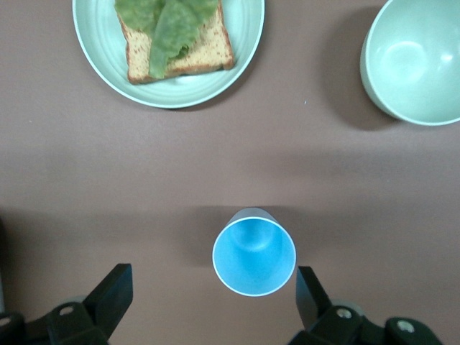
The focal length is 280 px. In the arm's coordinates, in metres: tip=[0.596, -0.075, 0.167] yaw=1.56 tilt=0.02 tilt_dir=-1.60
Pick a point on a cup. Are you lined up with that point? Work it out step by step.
Cup: pixel (254, 249)
Going straight down, the gripper lands at: (226, 214)
Offset right in the picture: about 0.033 m
Offset up in the picture: about -0.044 m
Picture right, in the arm's axes = (cos(yaw), sin(yaw)) = (cos(1.56), sin(1.56)) = (0.011, 1.000)
Picture up, in the arm's axes = (-sin(yaw), cos(yaw)) = (-1.000, 0.011)
Move = offset right * picture right + offset up * picture up = 0.033 * (0.011, 1.000) + (-0.044) * (-1.000, 0.011) = (0.044, 0.033) m
New position = tip + move = (0.596, -0.075) + (0.044, 0.033) = (0.640, -0.042) m
Distance to move = sqrt(0.044^2 + 0.033^2) = 0.055 m
Lined up (within 0.02 m)? 0.055 >= 0.02, so no
